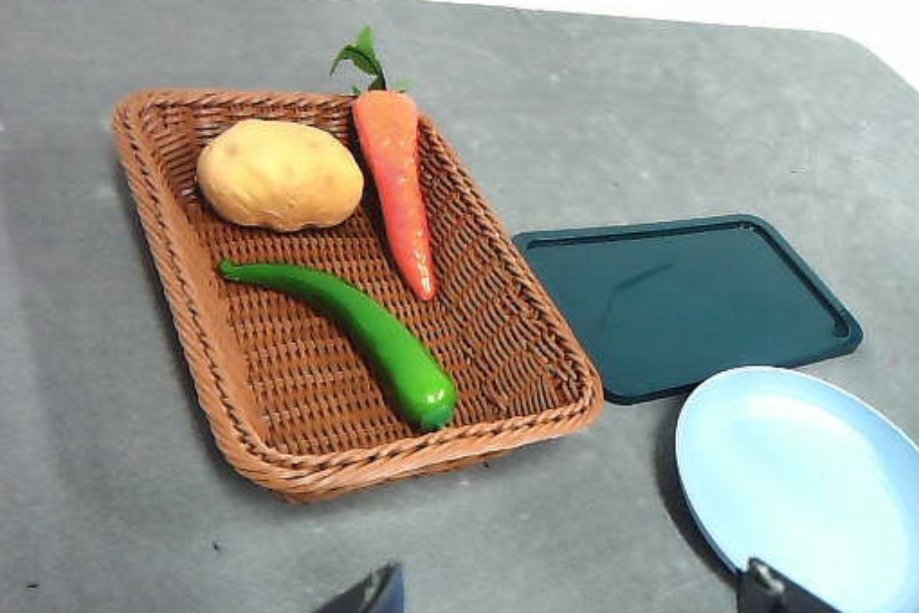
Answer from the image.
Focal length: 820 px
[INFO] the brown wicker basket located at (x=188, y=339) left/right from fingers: Left 17.2 cm
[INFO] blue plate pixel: (x=822, y=496)
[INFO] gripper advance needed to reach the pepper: 32.2 cm
